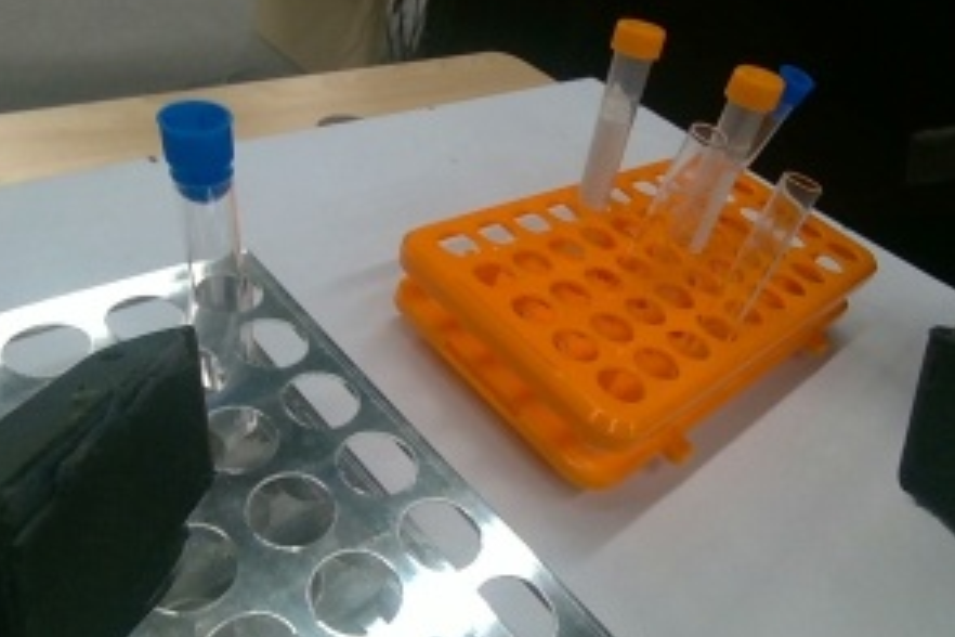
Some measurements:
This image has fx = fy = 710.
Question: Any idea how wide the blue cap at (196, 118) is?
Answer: 1.5 cm.

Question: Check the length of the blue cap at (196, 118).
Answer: 2.2 cm.

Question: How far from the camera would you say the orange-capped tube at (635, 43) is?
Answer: 29.5 cm.

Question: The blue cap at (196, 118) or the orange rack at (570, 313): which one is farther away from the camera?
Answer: The orange rack.

